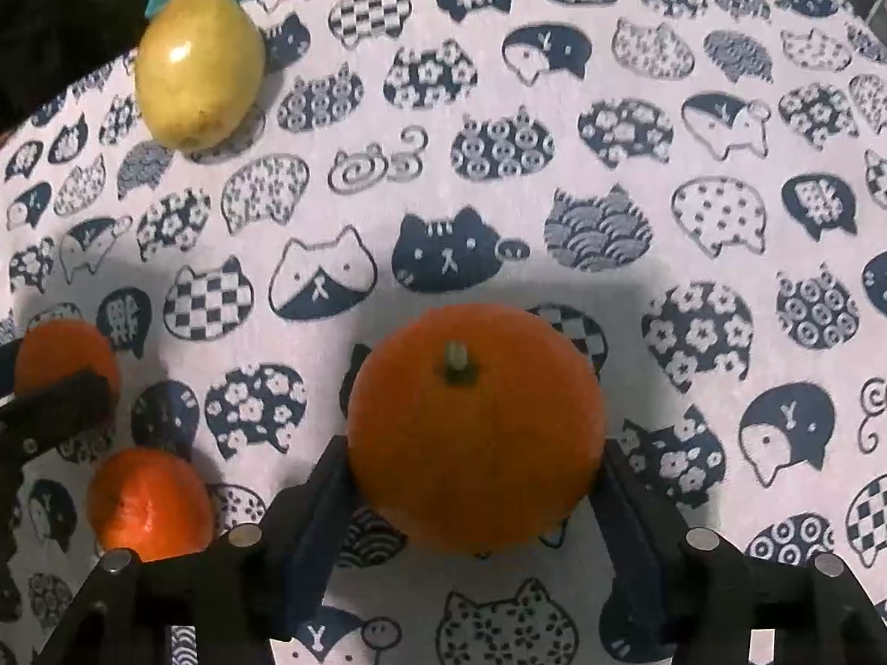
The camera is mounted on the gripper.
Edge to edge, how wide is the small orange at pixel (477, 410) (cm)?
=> It's about 5.9 centimetres across.
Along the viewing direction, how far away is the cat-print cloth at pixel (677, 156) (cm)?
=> Roughly 16.7 centimetres from the viewpoint.
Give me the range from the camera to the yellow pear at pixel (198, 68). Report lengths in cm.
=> Roughly 13.8 centimetres.
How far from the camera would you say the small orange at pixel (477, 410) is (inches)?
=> Looks like 3.5 inches.
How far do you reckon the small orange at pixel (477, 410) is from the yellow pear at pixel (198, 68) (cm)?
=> It's about 17.0 centimetres.
